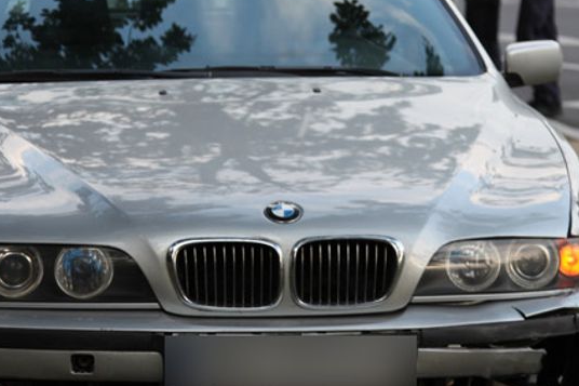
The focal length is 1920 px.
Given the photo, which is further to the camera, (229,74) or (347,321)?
(229,74)

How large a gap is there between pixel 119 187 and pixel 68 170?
179 mm

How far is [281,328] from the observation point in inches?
173

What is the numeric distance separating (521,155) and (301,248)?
32.2 inches

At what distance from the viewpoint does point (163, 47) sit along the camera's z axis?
18.5 ft

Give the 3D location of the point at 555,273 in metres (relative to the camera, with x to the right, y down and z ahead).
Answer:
(0.64, 0.19, 4.63)

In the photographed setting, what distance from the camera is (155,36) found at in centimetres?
570

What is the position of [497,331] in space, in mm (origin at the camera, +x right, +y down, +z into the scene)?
(487, 324, 4494)

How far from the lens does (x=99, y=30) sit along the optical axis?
5.72 m

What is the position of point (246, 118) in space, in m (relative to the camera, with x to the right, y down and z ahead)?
(-0.11, -0.20, 5.03)

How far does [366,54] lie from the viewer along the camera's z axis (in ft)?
18.7

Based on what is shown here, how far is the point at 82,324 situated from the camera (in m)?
4.40

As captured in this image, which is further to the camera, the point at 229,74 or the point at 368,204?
the point at 229,74

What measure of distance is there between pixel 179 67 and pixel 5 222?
118 centimetres

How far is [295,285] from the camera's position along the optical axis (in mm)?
4433

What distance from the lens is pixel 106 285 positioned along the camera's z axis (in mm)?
4439

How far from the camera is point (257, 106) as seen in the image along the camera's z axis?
514 centimetres

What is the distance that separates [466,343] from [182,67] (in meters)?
1.48

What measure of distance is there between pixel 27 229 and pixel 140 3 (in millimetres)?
1498

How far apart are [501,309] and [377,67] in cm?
130

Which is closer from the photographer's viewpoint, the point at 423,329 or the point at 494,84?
the point at 423,329
